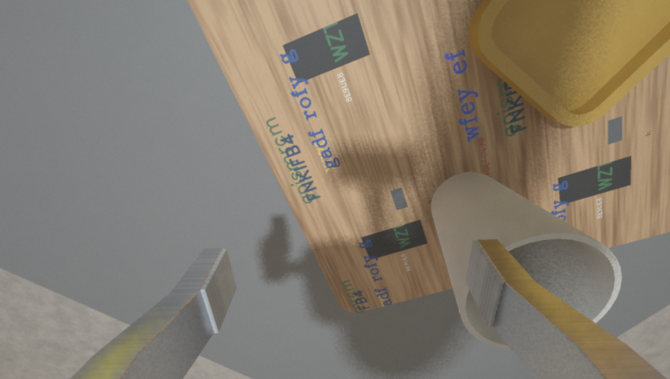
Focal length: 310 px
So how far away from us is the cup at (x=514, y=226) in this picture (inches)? about 5.8 inches
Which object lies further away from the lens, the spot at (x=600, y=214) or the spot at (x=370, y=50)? the spot at (x=600, y=214)
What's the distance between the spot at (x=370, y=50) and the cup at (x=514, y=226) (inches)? about 5.2 inches
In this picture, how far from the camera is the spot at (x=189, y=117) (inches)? about 8.5 inches
